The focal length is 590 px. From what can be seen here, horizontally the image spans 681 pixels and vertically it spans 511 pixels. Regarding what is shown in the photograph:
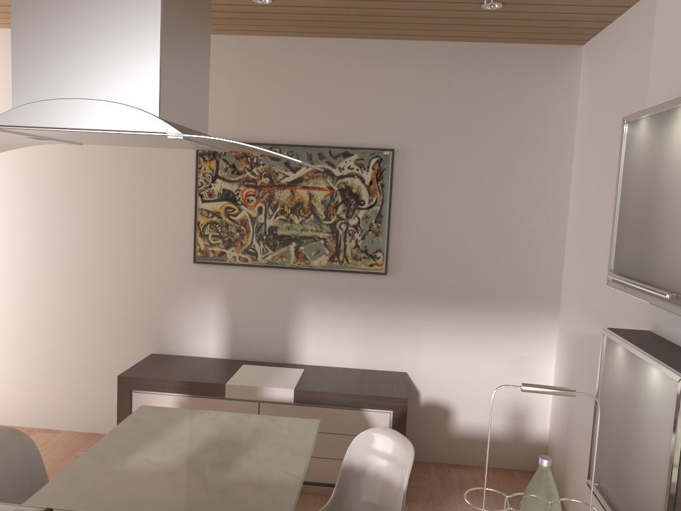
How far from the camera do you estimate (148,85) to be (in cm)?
93

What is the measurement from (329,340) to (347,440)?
721 millimetres

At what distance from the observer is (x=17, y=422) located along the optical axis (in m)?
4.13

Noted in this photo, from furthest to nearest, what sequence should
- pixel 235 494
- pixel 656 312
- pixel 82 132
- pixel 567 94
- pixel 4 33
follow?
pixel 4 33
pixel 567 94
pixel 656 312
pixel 235 494
pixel 82 132

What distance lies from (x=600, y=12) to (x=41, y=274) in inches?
148

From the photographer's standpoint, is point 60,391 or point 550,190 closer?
point 550,190

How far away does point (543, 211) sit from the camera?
369cm

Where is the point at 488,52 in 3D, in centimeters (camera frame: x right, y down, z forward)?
(91, -125, 362)

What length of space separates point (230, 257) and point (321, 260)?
1.98ft

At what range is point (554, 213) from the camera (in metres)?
3.68

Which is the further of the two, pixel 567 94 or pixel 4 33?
pixel 4 33

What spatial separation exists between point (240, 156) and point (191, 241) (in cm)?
65

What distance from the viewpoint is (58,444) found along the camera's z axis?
388cm

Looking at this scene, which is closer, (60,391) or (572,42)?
(572,42)

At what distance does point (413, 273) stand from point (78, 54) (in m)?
3.02

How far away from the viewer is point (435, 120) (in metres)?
3.69

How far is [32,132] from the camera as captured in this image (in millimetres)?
976

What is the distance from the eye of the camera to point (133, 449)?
217 cm

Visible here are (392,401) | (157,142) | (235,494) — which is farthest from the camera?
(392,401)

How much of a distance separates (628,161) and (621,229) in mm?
233

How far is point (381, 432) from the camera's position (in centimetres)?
226

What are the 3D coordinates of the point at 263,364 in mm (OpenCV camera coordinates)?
(-505, 708, 3841)

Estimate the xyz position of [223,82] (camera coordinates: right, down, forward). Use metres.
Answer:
(-0.75, -1.11, 3.78)
